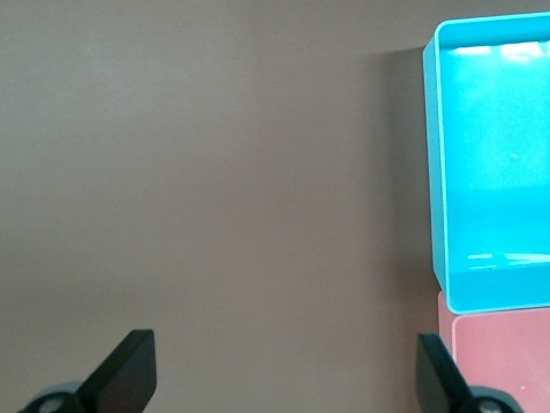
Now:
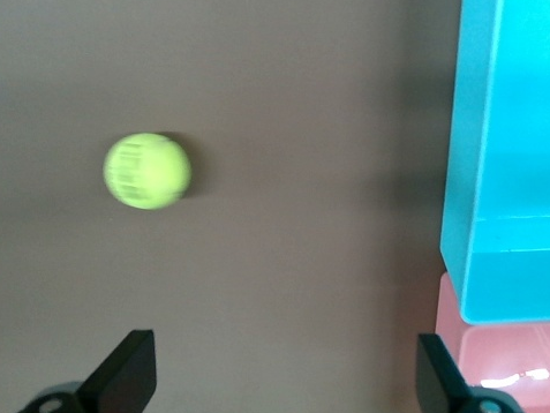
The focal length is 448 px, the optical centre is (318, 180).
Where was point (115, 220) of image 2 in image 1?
[182, 262]
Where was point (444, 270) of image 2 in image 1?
[439, 288]
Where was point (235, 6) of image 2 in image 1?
[270, 101]
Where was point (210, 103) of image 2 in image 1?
[253, 168]
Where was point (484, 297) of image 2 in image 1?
[468, 300]
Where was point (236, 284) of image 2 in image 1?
[274, 311]
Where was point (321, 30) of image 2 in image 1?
[328, 113]
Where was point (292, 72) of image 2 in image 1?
[310, 143]
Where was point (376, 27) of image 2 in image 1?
[366, 108]
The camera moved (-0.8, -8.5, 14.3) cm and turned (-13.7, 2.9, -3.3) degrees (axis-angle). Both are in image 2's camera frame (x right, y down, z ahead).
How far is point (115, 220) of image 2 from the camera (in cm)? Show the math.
Same point in image 1: (182, 262)
Lens distortion: small
Corrected for the turn = (182, 262) rotated by (13.7, -2.9, 3.3) degrees = (157, 146)
Parallax in y = 146 - 220 = -74 px
Pixels from centre = 146 - 180 = -34 px
Depth = (focal length · move down - pixels from centre · move ahead) / parallax = (448 · (-8.5) - (-34) · 14.3) / (-74) = (-3808 - (-486.2)) / (-74) = -3321.8 / (-74) = 44.9 cm
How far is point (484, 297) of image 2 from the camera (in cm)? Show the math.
Same point in image 1: (468, 300)
Lens distortion: small
Corrected for the turn = (468, 300) rotated by (13.7, -2.9, 3.3) degrees = (435, 197)
Parallax in y = 197 - 297 = -100 px
Pixels from centre = 197 - 180 = 17 px
Depth = (focal length · move down - pixels from centre · move ahead) / parallax = (448 · (-8.5) - 17 · 14.3) / (-100) = (-3808 - 243.1) / (-100) = -4051.1 / (-100) = 40.5 cm
